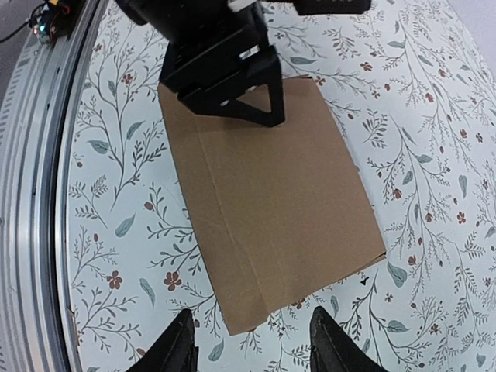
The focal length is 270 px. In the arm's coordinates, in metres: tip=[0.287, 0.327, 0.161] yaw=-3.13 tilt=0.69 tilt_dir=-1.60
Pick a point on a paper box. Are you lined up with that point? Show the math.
Paper box: at (284, 225)
Where the gripper would land if lowered vertically: (247, 288)
Error right in the picture ~ 0.031 m
Error up in the picture ~ 0.048 m
Picture right, in the arm's axes = (cos(yaw), sin(yaw)) = (cos(-3.13), sin(-3.13)) = (-1.000, -0.012)
Picture up, in the arm's axes = (-sin(yaw), cos(yaw)) = (0.012, -1.000)
Move = error right * picture right + error up * picture up = 0.031 * (-1.000, -0.012) + 0.048 * (0.012, -1.000) = (-0.030, -0.048) m
Goal = tip + move = (0.287, 0.327) + (-0.030, -0.048) = (0.257, 0.279) m
Distance to move = sqrt((-0.030)**2 + (-0.048)**2) = 0.057 m
Lined up (within 0.02 m)? 0.057 >= 0.02, so no
